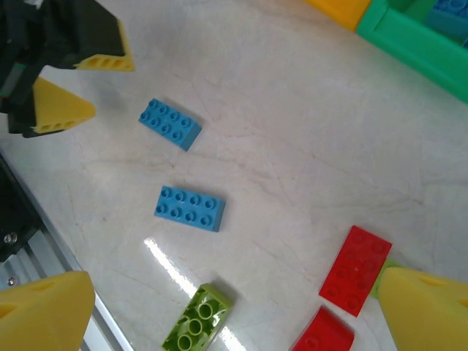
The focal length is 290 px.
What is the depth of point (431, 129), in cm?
25.1
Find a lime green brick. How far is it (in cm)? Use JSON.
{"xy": [197, 320], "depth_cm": 24.5}
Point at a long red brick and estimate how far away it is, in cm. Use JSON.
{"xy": [356, 270], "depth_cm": 22.3}
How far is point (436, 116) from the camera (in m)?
0.253
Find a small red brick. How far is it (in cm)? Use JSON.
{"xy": [322, 332], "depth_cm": 22.1}
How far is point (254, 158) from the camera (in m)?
0.290
